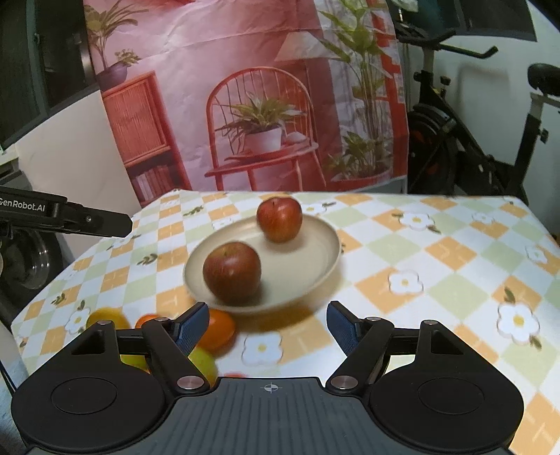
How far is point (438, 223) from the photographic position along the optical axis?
326mm

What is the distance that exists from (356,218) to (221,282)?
0.782ft

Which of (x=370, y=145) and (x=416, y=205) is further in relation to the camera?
(x=370, y=145)

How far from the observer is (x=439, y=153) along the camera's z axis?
997 millimetres

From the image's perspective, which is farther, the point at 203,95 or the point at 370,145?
the point at 370,145

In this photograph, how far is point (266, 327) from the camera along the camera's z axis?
0.25 metres

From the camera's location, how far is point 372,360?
6.7 cm

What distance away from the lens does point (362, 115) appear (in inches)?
38.22

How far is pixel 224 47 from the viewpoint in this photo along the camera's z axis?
71.1 centimetres

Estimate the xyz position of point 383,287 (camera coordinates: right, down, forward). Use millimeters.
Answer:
(122, 45, 255)

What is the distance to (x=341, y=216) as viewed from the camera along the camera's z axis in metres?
0.40

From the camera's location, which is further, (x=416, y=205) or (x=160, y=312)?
(x=416, y=205)

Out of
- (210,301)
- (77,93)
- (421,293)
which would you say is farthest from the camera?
(77,93)

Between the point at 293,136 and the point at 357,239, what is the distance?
2.416 ft

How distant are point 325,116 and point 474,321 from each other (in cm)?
95.9

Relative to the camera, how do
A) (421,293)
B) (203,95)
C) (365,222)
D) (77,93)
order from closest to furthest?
(421,293) → (365,222) → (203,95) → (77,93)

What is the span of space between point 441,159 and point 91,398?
136.7cm

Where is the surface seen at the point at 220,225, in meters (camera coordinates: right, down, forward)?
(-0.084, -0.034, 0.459)

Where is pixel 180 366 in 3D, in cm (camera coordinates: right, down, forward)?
(-2.4, 3.3, 6.3)

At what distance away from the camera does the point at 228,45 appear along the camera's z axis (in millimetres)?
710

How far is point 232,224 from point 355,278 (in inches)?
7.86

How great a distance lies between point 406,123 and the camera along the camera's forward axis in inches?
40.22

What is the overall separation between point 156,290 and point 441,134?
123.5 cm
